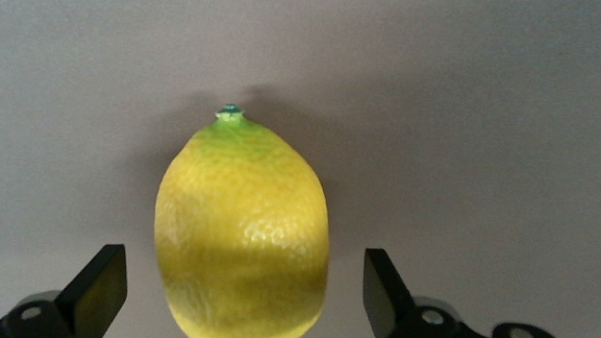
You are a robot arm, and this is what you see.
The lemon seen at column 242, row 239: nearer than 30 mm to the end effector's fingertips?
No.
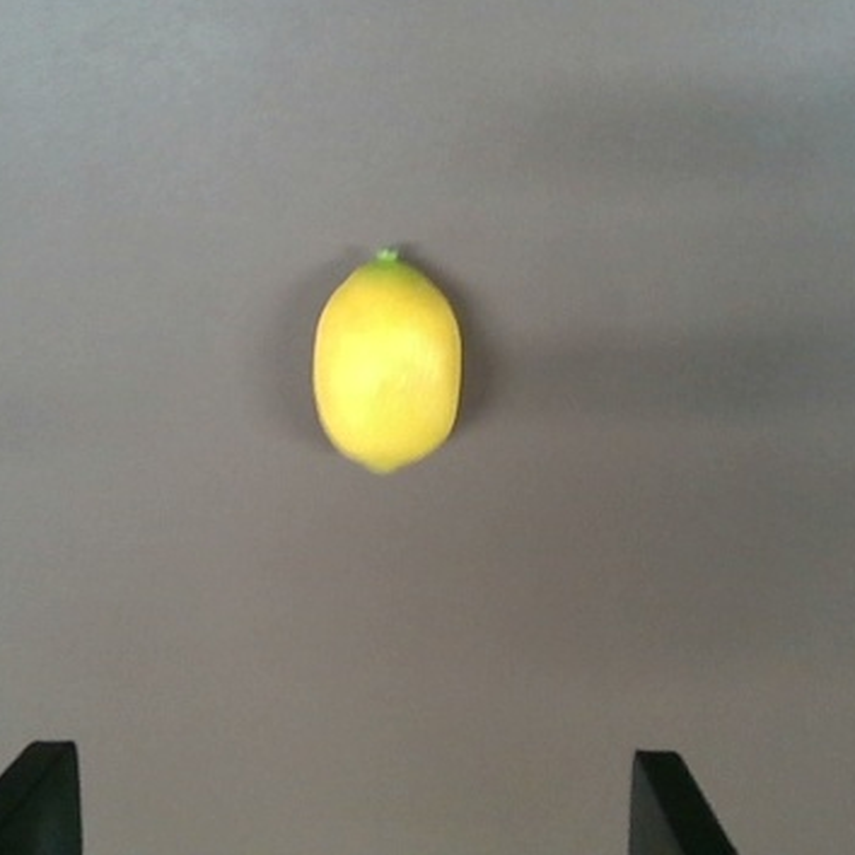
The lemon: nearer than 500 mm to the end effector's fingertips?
Yes.
